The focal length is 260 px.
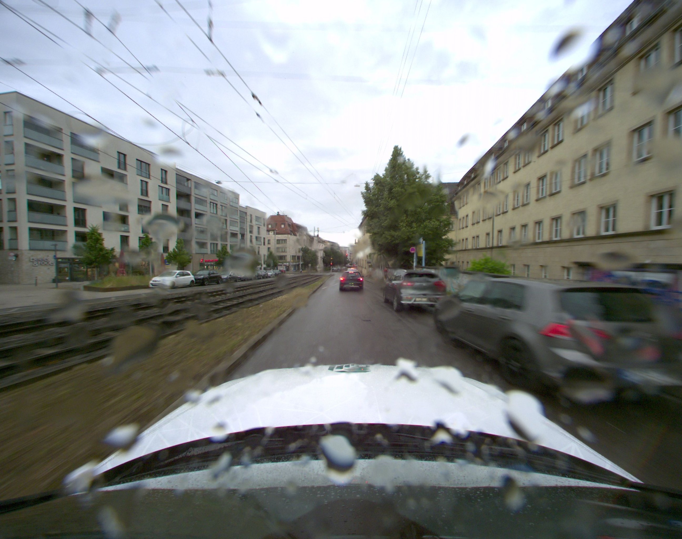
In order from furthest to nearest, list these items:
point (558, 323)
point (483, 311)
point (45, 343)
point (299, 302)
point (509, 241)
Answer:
point (509, 241)
point (299, 302)
point (45, 343)
point (483, 311)
point (558, 323)

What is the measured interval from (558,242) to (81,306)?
29.5 metres

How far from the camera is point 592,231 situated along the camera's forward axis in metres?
17.0

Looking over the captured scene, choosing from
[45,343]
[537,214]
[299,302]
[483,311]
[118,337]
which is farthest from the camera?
[537,214]

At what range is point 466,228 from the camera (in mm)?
43486

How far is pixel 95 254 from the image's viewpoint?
85.0 ft

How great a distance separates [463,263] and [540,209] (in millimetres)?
23234

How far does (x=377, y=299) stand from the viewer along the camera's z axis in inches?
520

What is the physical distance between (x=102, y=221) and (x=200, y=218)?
2304 cm

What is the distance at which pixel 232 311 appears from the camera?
811 cm

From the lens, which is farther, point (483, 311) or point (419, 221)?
point (419, 221)

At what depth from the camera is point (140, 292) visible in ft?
62.4

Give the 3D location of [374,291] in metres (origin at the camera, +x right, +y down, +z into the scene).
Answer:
(2.04, 1.65, 17.92)

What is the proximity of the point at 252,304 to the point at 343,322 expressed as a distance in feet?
15.0

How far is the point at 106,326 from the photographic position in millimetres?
6839

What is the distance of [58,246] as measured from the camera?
28.9 m

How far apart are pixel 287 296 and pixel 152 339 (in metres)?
7.85

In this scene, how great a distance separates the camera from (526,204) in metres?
25.0

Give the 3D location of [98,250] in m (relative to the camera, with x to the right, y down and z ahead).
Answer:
(-25.45, -1.75, 26.24)

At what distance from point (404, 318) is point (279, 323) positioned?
12.0ft

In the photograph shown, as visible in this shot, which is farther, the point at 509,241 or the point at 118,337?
the point at 509,241

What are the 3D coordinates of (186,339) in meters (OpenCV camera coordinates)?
(-3.03, 1.33, 4.85)
